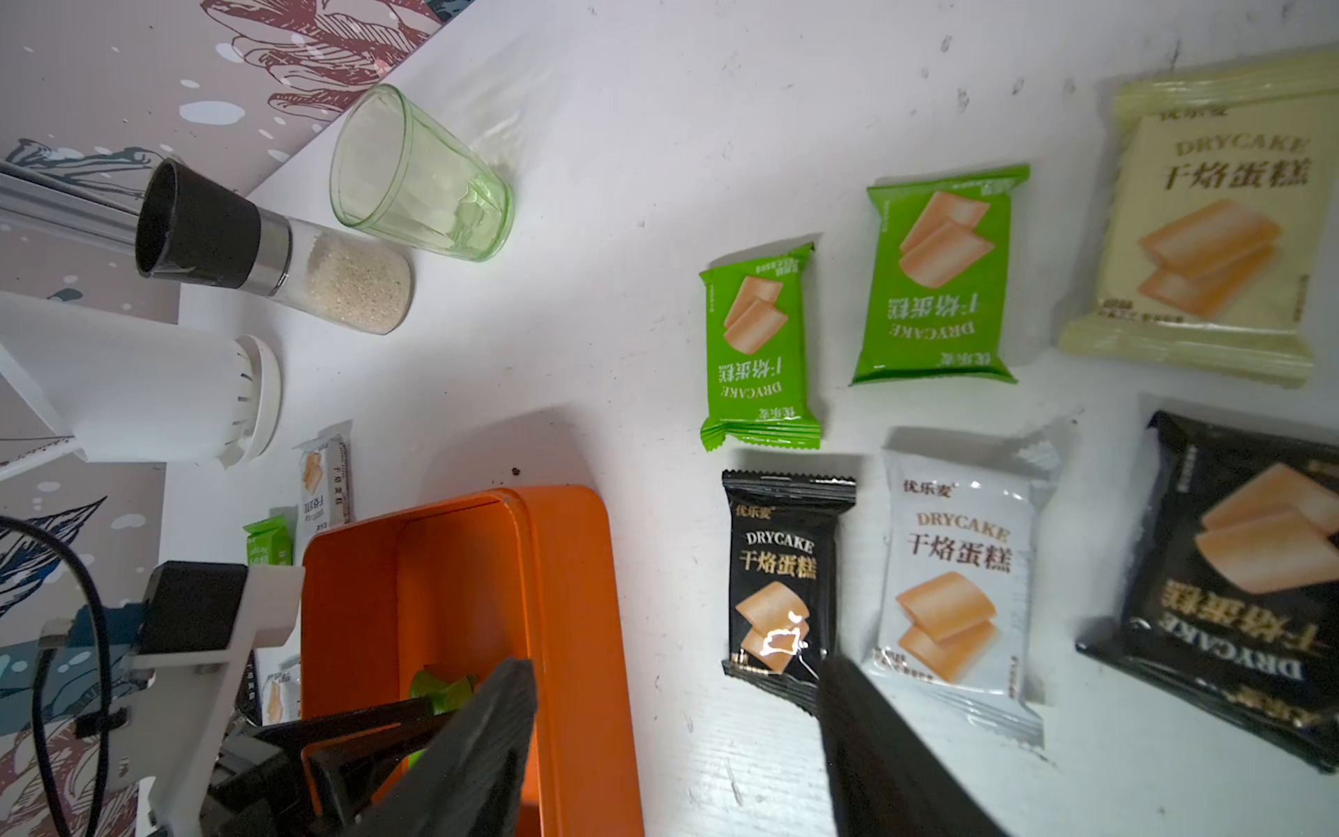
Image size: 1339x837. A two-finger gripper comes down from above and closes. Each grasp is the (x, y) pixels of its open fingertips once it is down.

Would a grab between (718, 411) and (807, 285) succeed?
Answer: No

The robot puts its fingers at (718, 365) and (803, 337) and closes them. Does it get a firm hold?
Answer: No

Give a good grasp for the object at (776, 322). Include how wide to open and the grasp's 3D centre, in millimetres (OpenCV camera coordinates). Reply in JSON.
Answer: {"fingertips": [[696, 359], [836, 340]], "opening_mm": 65, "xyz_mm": [42, -27, 213]}

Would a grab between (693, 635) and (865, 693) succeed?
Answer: Yes

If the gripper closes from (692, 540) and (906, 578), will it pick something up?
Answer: No

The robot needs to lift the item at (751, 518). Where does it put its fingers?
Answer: [[719, 574], [862, 610]]

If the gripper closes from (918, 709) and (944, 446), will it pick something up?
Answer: Yes

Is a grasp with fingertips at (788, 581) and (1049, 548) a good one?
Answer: No

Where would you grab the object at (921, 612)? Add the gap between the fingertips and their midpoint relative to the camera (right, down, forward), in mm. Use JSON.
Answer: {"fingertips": [[946, 721], [962, 450]], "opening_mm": 90, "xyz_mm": [103, 57, 169]}

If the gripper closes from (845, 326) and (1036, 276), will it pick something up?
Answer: Yes

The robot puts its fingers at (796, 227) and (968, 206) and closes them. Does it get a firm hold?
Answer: No

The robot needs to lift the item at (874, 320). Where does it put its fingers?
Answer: [[847, 285], [1043, 274]]

